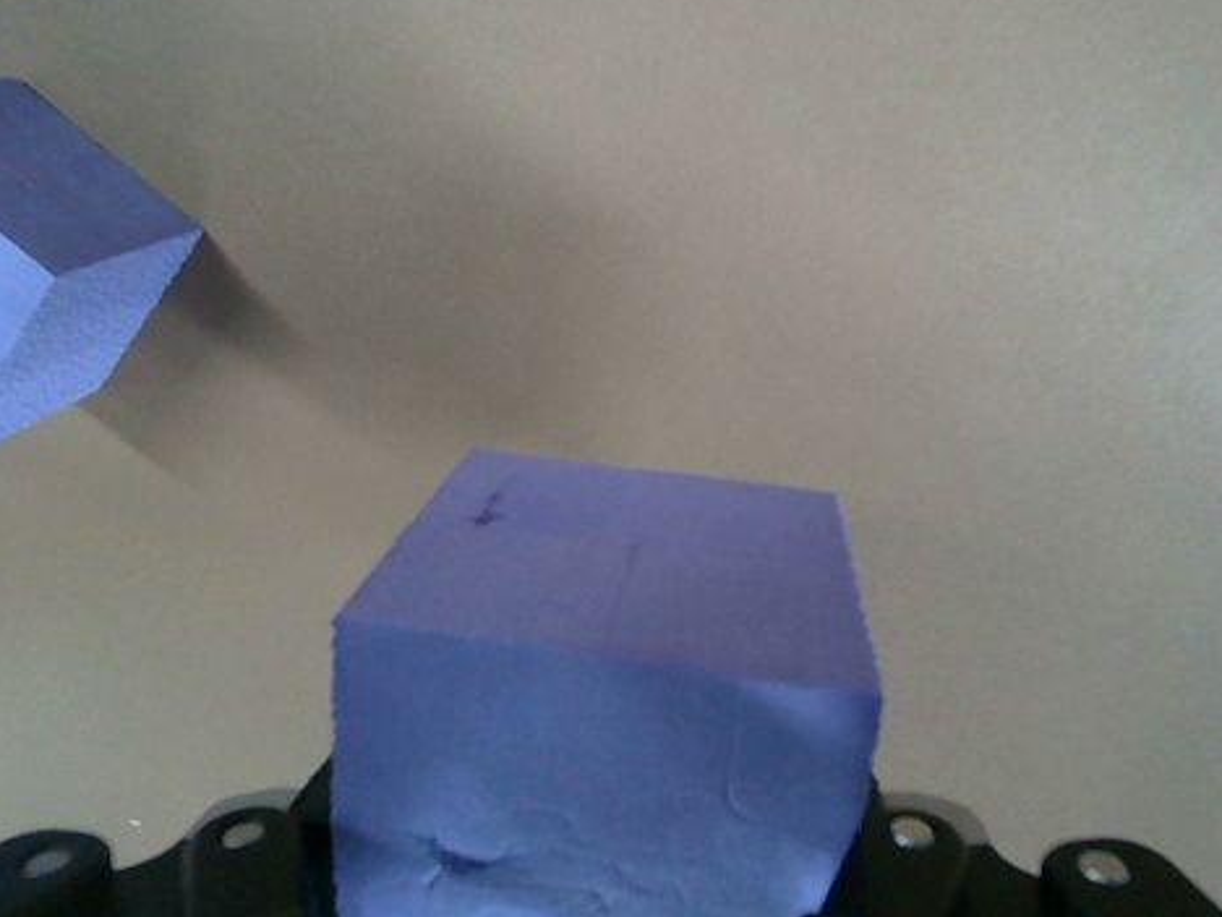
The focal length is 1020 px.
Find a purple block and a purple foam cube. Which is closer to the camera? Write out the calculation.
Purple block: at (607, 698), depth ≈ 10.9 cm
Purple foam cube: at (3, 254), depth ≈ 20.6 cm
Compare the depths: 10.9 < 20.6
Closer: purple block
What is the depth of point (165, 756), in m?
0.321
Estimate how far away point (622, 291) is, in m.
0.258
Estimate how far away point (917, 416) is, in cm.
26.1
